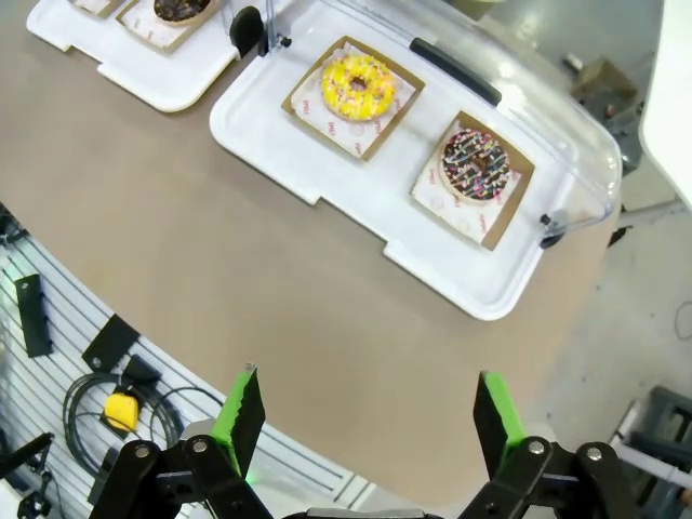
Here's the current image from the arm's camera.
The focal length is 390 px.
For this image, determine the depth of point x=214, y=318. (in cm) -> around 46.1 centimetres
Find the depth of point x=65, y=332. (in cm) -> around 57.1 centimetres
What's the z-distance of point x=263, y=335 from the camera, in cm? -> around 46.7 centimetres
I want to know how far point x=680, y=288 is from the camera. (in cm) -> around 153.6 centimetres
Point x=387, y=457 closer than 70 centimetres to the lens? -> yes
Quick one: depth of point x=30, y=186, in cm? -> around 43.9 centimetres
